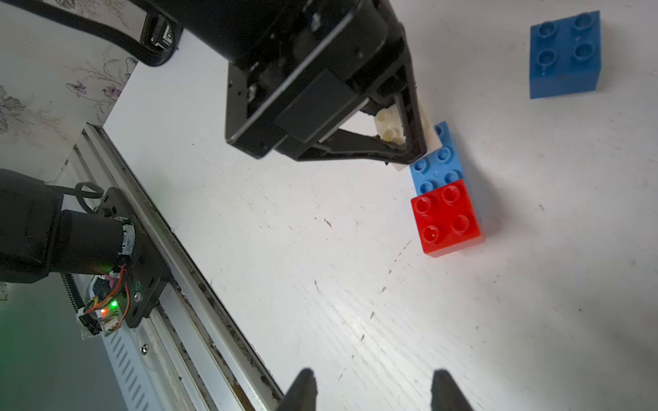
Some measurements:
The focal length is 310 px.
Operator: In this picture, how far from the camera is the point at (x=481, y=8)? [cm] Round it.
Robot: 22 cm from the camera.
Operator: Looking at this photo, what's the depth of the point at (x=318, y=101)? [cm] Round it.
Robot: Somewhere near 12 cm.
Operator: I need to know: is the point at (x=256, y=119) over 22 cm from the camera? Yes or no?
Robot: no
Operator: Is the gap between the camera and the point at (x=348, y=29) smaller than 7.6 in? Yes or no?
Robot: yes
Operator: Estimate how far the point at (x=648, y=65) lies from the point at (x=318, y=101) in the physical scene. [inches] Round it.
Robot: They're about 8 in apart.
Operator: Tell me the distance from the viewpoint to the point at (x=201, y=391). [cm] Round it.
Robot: 29 cm or so.
